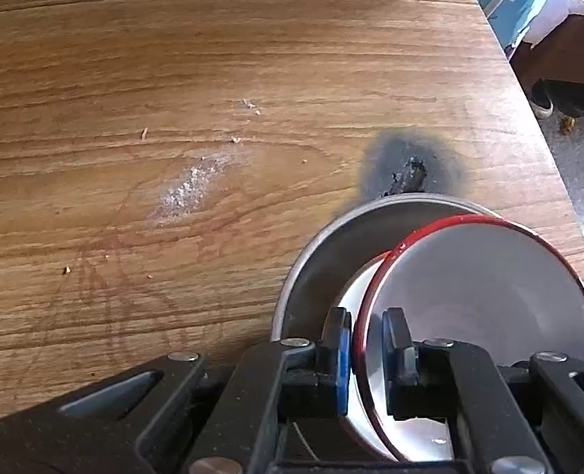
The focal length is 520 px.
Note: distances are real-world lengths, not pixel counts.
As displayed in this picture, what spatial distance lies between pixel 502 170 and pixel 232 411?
24.5 cm

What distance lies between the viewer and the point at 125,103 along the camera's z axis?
9.75 inches

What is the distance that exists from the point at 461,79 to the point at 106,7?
22.1cm

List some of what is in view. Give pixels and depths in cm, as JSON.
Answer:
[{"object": "top bowl", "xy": [490, 287], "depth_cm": 16.5}, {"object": "round metal plate", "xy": [324, 266], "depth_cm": 17.9}]

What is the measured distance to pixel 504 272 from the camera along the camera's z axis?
0.163 metres

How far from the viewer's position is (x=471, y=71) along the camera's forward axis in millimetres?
303

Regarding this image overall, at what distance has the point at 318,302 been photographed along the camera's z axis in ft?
0.584

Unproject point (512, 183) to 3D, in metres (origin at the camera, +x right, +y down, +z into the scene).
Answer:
(0.125, -0.029, 0.275)

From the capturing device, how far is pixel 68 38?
255mm

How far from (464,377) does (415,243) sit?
0.067 meters

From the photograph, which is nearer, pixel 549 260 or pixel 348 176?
pixel 549 260

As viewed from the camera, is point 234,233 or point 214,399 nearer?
point 214,399

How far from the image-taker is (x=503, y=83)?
305 mm

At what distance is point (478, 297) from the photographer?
0.543ft

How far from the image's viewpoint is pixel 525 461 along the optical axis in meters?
0.058

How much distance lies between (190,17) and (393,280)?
0.205 meters

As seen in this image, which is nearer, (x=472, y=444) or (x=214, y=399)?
(x=472, y=444)

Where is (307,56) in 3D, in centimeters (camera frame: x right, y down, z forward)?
(0.7, -10.2, 28.1)
